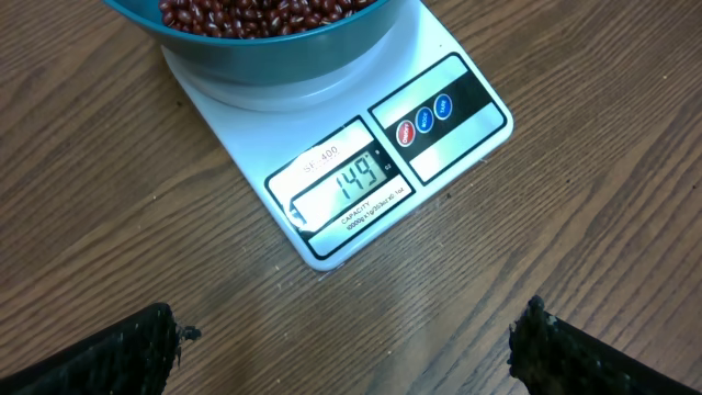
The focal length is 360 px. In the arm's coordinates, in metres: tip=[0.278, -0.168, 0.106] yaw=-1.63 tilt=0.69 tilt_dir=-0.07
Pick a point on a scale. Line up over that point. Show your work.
Scale: at (461, 122)
Spot straight below the gripper: (348, 303)
Error right in the image ≈ 0.066 m
Error up in the image ≈ 0.106 m
Image right, in the arm's axes = (cos(yaw), sin(yaw)) = (cos(-1.63), sin(-1.63)) = (-0.059, -0.998)
Image up, in the arm's axes = (-sin(yaw), cos(yaw)) = (0.998, -0.059)
Move = error right * image right + error up * image up = 0.066 * (-0.059, -0.998) + 0.106 * (0.998, -0.059) = (0.102, -0.072) m
New position = tip + move = (0.278, -0.168) + (0.102, -0.072) = (0.380, -0.240) m
Distance to move = sqrt(0.102^2 + (-0.072)^2) = 0.125 m
Lined up before moving (within 0.02 m)? 0.125 >= 0.02, so no
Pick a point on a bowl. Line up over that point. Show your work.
Bowl: at (275, 55)
Spot straight below the gripper: (348, 303)
Error right in the image ≈ -0.030 m
Error up in the image ≈ 0.096 m
Image right, in the arm's axes = (cos(yaw), sin(yaw)) = (cos(-1.63), sin(-1.63)) = (-0.059, -0.998)
Image up, in the arm's axes = (-sin(yaw), cos(yaw)) = (0.998, -0.059)
Move = error right * image right + error up * image up = -0.030 * (-0.059, -0.998) + 0.096 * (0.998, -0.059) = (0.098, 0.024) m
New position = tip + move = (0.278, -0.168) + (0.098, 0.024) = (0.376, -0.144) m
Distance to move = sqrt(0.098^2 + 0.024^2) = 0.101 m
Lined up before moving (within 0.02 m)? 0.101 >= 0.02, so no
